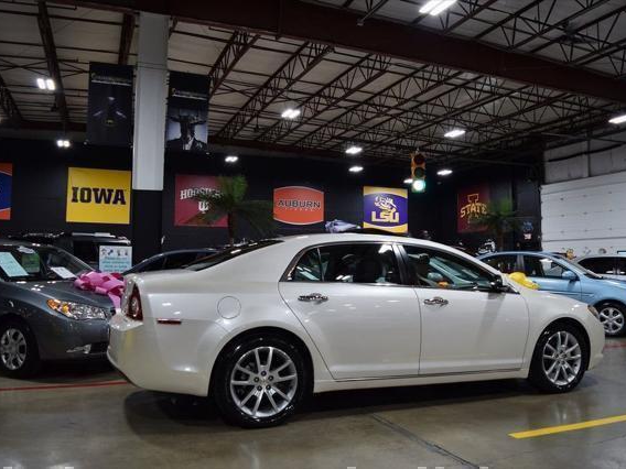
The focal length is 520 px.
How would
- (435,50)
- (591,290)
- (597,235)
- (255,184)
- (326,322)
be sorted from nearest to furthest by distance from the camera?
(326,322), (591,290), (435,50), (597,235), (255,184)

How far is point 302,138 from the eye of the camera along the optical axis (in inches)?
1036

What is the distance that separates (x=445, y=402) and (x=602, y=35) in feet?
44.7

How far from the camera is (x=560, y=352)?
186 inches

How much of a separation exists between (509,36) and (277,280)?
13.2 meters

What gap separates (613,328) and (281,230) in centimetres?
1890

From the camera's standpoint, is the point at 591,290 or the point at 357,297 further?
the point at 591,290

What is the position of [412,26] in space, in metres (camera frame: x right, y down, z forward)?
(2.59, -5.39, 13.38)

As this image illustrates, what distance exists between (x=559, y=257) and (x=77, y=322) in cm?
761

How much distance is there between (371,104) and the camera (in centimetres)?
2039

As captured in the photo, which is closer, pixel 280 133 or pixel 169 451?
pixel 169 451

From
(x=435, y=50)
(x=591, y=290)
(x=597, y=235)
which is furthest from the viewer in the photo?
(x=597, y=235)

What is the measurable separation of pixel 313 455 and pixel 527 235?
82.3 ft

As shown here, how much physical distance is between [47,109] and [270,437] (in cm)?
2219

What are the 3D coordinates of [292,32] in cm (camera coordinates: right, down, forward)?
(-47, -472, 1209)

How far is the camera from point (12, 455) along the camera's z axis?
3.16 meters

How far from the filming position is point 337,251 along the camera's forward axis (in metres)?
4.18

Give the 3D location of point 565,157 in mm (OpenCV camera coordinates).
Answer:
(12092, -3663, 24555)

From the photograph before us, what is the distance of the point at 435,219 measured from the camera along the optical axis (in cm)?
3161

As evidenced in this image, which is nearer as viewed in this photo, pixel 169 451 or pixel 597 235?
pixel 169 451

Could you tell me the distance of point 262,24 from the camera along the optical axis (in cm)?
1169

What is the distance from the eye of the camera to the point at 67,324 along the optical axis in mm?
5040

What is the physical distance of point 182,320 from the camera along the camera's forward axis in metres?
3.50
